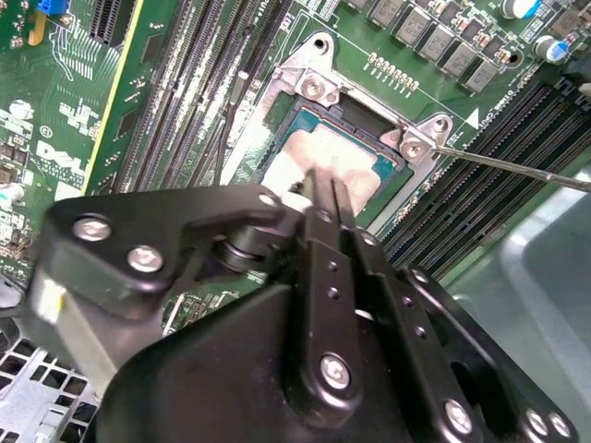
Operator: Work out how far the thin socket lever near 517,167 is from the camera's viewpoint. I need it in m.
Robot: I'd estimate 0.109 m.
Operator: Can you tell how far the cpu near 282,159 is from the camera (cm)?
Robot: The cpu near 282,159 sits about 14.9 cm away.
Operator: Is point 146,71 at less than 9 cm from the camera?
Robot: no
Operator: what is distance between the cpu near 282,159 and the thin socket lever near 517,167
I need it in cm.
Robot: Looks like 8.3 cm.
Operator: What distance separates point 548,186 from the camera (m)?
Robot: Its depth is about 0.158 m.
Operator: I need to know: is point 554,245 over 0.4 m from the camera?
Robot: no
